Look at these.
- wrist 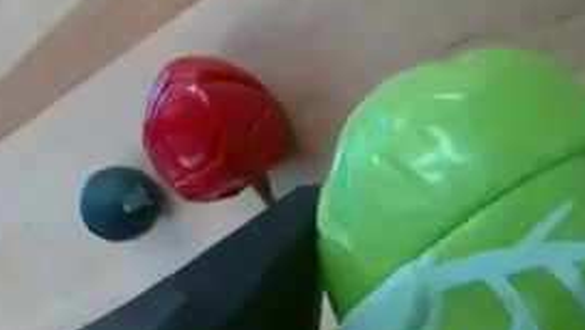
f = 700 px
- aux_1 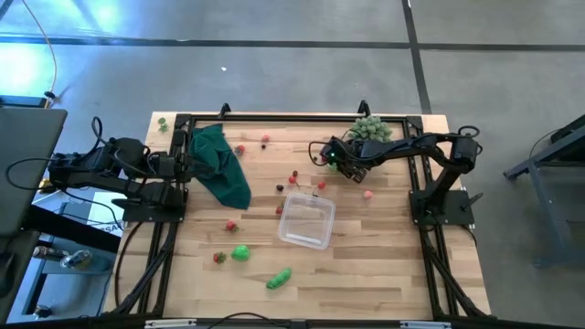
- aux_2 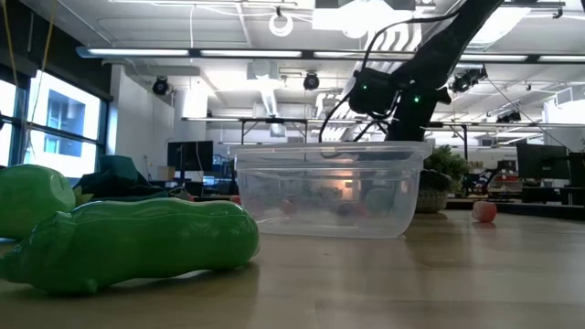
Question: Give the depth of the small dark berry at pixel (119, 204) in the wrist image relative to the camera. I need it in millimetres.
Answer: around 147 millimetres

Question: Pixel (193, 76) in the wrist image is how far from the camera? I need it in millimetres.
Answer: around 121 millimetres

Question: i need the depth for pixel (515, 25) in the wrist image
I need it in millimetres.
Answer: around 103 millimetres

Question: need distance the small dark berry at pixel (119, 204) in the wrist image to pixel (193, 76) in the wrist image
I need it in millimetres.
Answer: around 38 millimetres

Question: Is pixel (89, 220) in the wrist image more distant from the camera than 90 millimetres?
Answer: yes

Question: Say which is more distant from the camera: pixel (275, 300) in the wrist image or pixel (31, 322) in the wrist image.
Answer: pixel (31, 322) in the wrist image

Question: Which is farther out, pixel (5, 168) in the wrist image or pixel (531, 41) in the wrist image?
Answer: pixel (5, 168) in the wrist image

